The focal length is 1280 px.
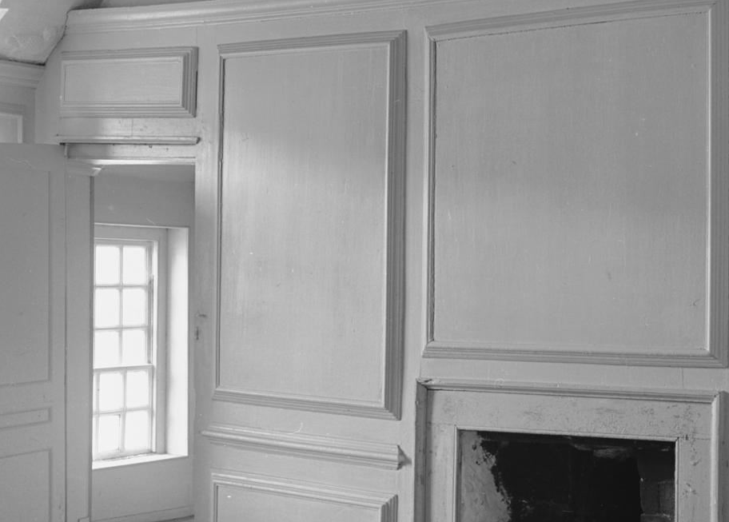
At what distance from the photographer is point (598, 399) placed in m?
4.86

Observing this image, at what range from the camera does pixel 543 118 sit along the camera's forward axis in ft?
16.3

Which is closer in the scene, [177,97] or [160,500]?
[177,97]

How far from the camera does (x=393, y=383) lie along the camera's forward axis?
5407mm

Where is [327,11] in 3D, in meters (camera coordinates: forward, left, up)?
(5.59, 0.16, 1.09)

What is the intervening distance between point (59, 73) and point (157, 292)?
2.13 meters

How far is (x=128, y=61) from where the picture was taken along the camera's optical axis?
629cm

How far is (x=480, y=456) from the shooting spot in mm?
5315

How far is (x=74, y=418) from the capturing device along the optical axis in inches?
272

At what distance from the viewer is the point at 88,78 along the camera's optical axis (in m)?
6.46

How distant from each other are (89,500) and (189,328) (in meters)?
1.51

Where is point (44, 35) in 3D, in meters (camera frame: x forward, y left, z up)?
(6.55, 1.60, 1.14)

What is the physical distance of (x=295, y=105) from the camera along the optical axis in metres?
5.72

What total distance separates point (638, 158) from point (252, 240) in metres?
1.93

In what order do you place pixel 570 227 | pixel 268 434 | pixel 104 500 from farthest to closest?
pixel 104 500
pixel 268 434
pixel 570 227

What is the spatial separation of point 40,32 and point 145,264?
2.19 m

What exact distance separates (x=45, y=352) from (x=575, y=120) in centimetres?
316

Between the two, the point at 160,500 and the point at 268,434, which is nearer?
the point at 268,434

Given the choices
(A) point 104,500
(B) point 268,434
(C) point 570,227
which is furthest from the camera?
(A) point 104,500

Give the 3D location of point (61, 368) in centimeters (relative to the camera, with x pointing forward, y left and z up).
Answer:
(677, 153, -54)

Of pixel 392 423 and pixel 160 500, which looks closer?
pixel 392 423

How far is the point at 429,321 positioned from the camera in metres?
5.30

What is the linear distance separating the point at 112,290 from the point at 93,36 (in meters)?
2.16
